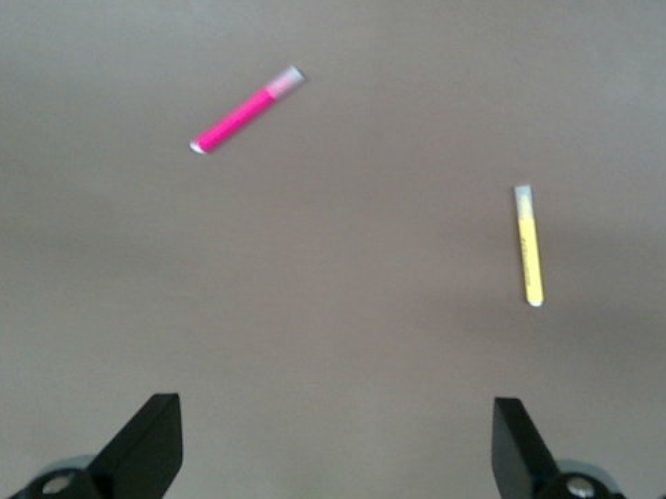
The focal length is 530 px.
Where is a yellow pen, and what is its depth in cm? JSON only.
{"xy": [521, 192], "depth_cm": 55.2}
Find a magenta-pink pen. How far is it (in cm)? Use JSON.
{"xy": [289, 77], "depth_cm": 52.9}
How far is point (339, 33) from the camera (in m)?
0.520
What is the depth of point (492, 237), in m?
0.566
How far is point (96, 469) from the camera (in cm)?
11.5
